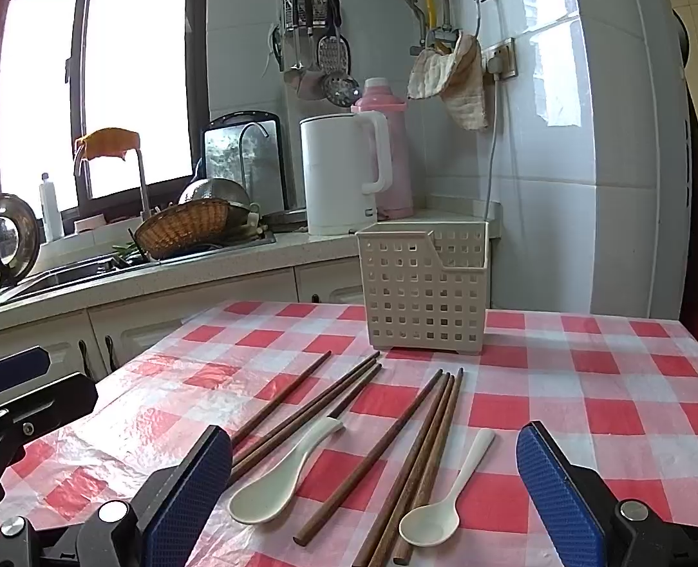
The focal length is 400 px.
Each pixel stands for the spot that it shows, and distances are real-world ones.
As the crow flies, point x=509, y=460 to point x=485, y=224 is 0.300 metres.
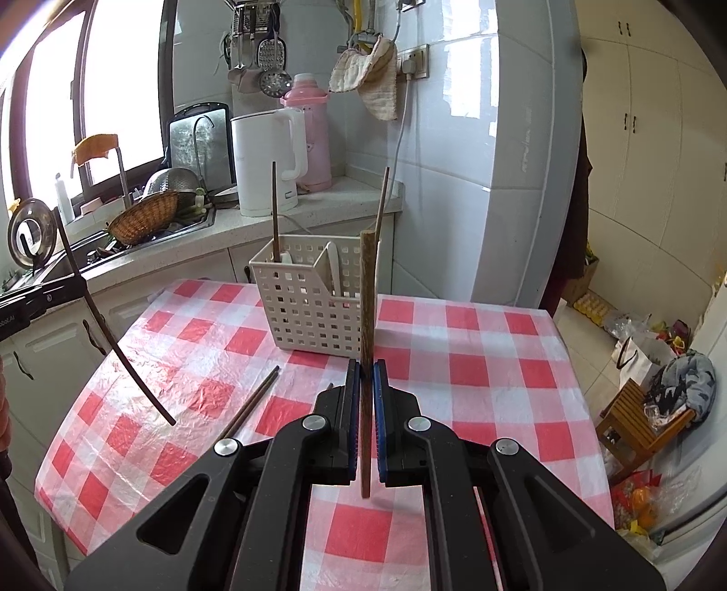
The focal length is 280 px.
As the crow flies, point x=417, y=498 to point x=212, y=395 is 0.289 metres.
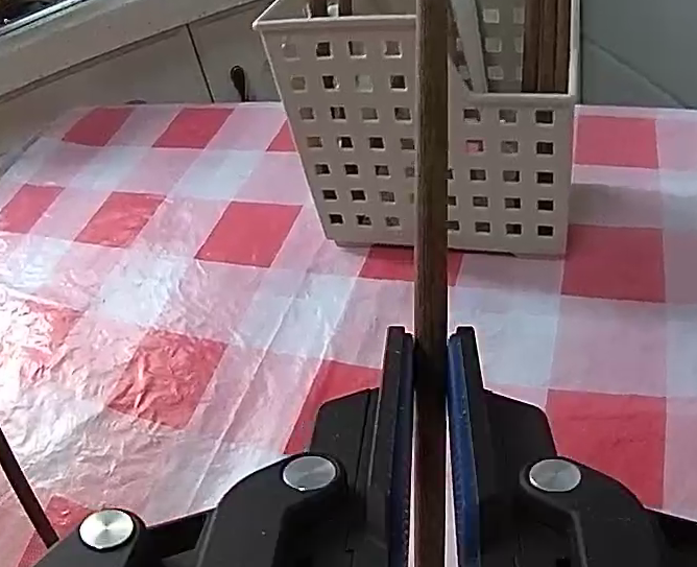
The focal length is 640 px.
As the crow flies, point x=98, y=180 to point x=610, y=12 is 0.581 metres.
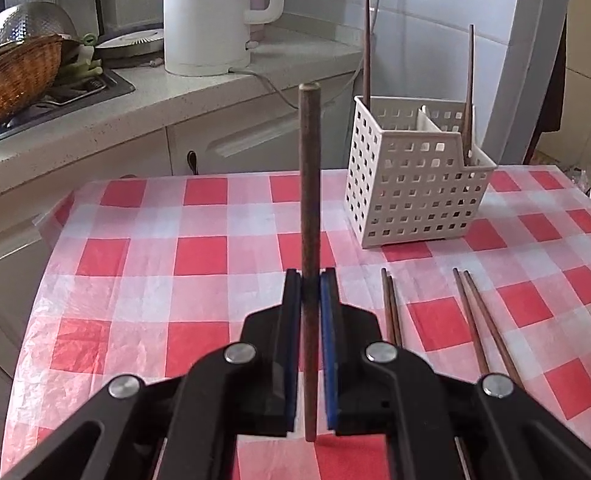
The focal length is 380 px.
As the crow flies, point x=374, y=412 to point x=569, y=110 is 2.523 metres.
